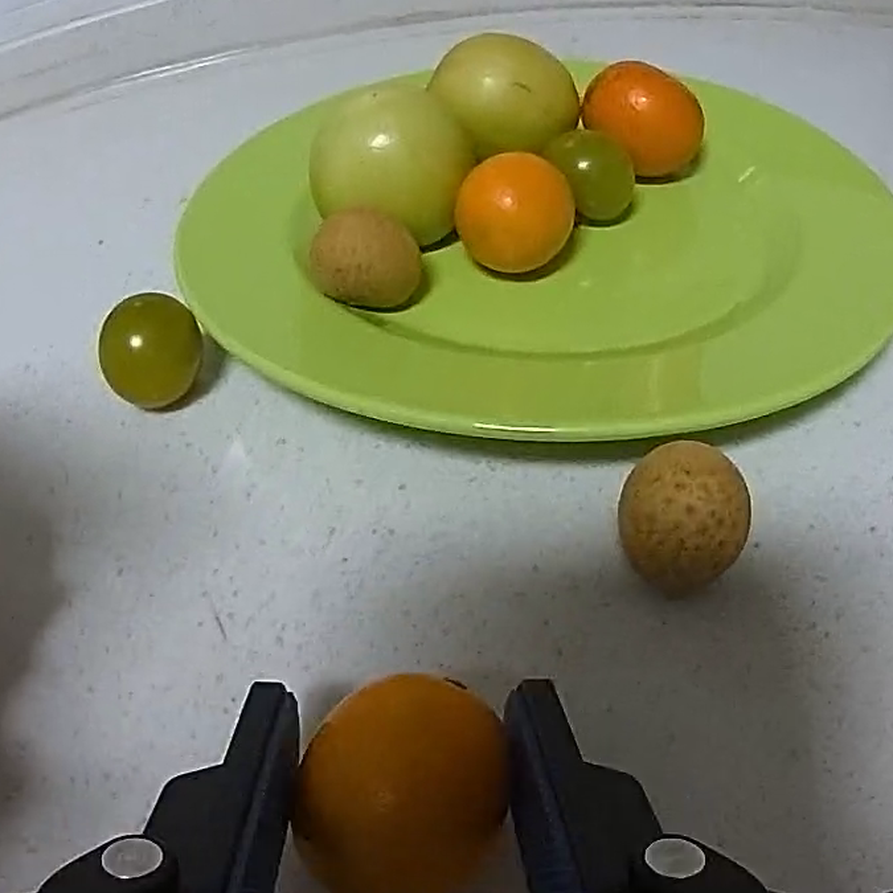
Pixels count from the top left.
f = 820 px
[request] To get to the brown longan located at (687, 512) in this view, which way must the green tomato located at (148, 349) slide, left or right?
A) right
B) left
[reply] A) right
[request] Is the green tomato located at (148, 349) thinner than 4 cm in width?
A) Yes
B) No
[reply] A) Yes
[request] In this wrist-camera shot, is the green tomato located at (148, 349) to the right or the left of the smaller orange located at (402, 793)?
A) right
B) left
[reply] B) left
